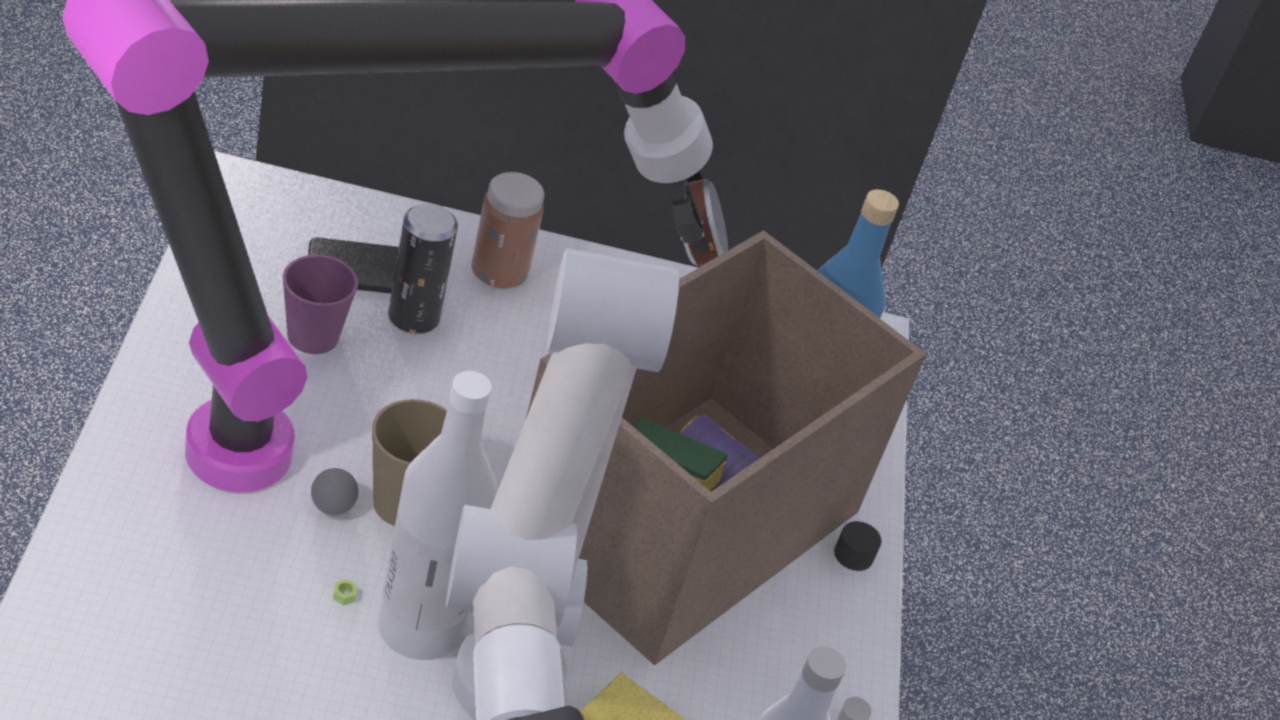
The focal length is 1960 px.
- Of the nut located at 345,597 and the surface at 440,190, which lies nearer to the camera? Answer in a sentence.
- Of the surface at 440,190 and the nut located at 345,597, the one nearer the lens is the nut located at 345,597.
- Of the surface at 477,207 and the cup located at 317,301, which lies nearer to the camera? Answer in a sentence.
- Of the cup located at 317,301 and the surface at 477,207, the one nearer the lens is the cup located at 317,301.
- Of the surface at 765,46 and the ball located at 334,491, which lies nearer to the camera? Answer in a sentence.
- Of the ball located at 334,491 and the surface at 765,46, the one nearer the lens is the ball located at 334,491.
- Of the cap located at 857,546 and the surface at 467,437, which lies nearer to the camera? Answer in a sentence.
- Of the surface at 467,437 and the cap located at 857,546, the one nearer the lens is the surface at 467,437.
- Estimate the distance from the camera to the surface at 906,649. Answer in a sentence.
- The estimated depth of the surface at 906,649 from the camera is 2.76 meters.
